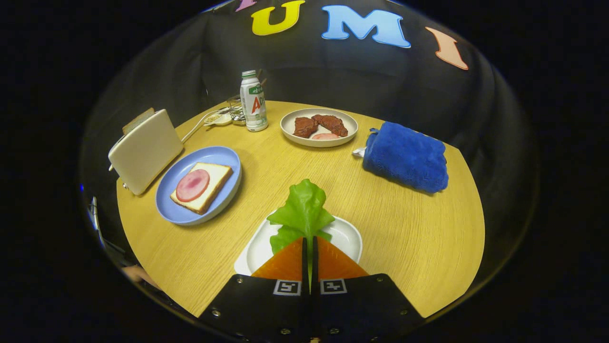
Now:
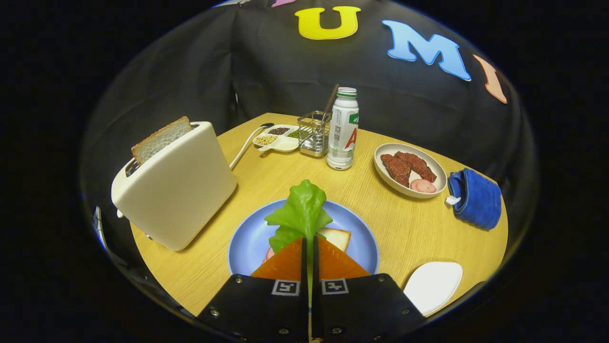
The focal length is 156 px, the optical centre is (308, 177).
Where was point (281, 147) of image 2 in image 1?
[220, 122]
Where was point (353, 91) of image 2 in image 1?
[252, 72]
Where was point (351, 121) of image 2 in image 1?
[251, 92]
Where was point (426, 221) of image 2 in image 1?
[317, 166]
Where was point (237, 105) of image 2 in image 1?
[207, 97]
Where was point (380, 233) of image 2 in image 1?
[260, 172]
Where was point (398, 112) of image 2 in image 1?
[333, 84]
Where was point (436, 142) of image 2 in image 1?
[377, 109]
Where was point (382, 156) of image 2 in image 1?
[296, 118]
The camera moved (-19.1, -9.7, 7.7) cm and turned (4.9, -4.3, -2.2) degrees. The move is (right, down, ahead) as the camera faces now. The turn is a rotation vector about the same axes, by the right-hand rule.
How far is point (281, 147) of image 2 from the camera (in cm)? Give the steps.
Match in image 1: (220, 122)
Lens distortion: too large to triangulate
Depth by eye ≈ 41.8 cm
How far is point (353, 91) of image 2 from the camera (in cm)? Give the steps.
Match in image 1: (252, 72)
Lens distortion: too large to triangulate
Depth by eye ≈ 24.1 cm
